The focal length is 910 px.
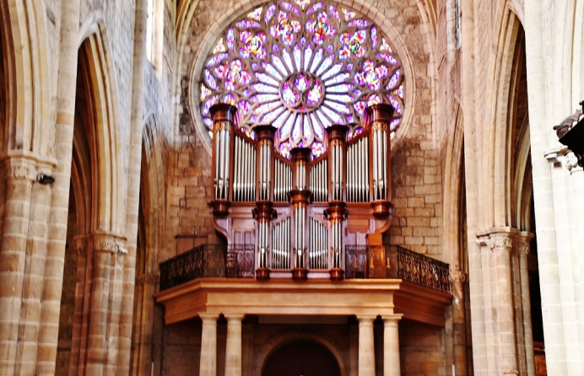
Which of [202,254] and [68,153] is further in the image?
[202,254]

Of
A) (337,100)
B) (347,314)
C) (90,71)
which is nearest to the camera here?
(90,71)

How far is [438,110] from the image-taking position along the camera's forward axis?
22575 mm

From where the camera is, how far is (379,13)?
23.7m

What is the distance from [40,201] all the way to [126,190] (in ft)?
16.4

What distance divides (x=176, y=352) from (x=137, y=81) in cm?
675

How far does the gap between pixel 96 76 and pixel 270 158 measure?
6.10 meters

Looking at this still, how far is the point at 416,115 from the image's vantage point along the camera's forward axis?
22.9 metres

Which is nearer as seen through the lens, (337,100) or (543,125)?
(543,125)

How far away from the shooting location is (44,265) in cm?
1229

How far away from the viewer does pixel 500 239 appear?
1625 cm

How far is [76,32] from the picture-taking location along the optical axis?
13.3m

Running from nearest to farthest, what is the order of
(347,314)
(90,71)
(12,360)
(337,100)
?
(12,360)
(90,71)
(347,314)
(337,100)

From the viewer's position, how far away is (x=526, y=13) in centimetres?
1303

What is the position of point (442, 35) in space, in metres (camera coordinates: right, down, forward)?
(3.57, -3.61, 21.71)

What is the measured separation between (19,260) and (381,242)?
10400 mm

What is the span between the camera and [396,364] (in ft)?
61.7

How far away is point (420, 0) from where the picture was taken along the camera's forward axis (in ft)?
76.7

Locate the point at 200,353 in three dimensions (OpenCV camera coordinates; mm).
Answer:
(-2062, 3734, 20588)

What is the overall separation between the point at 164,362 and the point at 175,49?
7.88 m

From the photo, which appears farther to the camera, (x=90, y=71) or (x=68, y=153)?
(x=90, y=71)

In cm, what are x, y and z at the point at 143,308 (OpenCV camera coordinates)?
(-338, 273, 2075)

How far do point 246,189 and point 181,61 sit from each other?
178 inches
